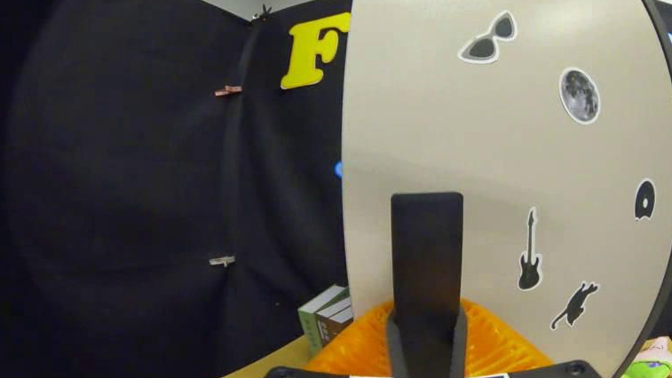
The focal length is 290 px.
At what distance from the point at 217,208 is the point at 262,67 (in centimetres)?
63.2

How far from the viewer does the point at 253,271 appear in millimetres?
1119

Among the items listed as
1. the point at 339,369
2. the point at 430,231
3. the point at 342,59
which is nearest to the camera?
the point at 339,369

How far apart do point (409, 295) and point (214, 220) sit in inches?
41.92

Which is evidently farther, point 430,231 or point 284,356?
point 284,356

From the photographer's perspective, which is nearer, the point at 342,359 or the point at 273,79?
the point at 342,359

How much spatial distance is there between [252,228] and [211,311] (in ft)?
1.469

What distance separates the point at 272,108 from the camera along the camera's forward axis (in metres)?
1.027

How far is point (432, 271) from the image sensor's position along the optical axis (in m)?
0.116

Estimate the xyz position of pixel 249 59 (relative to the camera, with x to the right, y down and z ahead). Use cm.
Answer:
(-40.3, -58.7, 106.9)

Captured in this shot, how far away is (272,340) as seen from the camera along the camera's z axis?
3.569 feet

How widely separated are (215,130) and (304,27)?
1.797 feet

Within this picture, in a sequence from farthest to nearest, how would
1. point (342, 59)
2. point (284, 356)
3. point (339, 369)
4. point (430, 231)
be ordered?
point (342, 59), point (284, 356), point (430, 231), point (339, 369)

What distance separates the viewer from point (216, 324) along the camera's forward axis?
1.019 m

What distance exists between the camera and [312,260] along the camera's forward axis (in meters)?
0.994

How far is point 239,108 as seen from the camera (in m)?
1.061

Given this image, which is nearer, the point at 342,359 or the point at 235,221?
the point at 342,359

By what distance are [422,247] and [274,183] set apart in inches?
37.12

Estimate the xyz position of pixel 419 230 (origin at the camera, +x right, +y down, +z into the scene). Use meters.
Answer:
(0.034, 0.020, 0.116)

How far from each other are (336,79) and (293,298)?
3.012 feet

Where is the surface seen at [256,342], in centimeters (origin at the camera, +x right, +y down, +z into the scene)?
(-40.5, 74.2, 107.8)

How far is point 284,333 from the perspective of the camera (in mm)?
1090

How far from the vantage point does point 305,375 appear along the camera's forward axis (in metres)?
0.076
